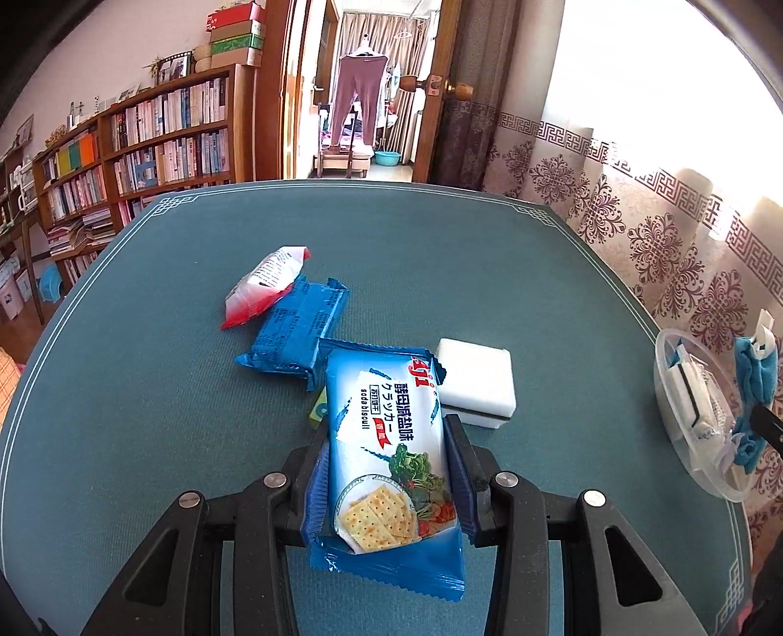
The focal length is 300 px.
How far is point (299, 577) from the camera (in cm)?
10.9
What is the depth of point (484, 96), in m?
0.69
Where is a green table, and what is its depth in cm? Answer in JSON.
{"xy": [147, 392], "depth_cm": 16.0}
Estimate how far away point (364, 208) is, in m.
0.38
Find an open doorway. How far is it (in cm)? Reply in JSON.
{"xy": [362, 98], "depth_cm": 190.6}
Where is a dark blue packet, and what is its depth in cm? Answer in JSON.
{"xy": [299, 333], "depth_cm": 18.6}
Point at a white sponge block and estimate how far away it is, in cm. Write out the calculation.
Location: (477, 379)
Edge pixels: (466, 424), (482, 345)
Size in the image = sqrt((482 - 466)^2 + (424 - 345)^2) = 81 px
Physical size: about 5.1 cm
Distance = focal length * physical size / size in the image = 300 * 5.1 / 81 = 18.9 cm
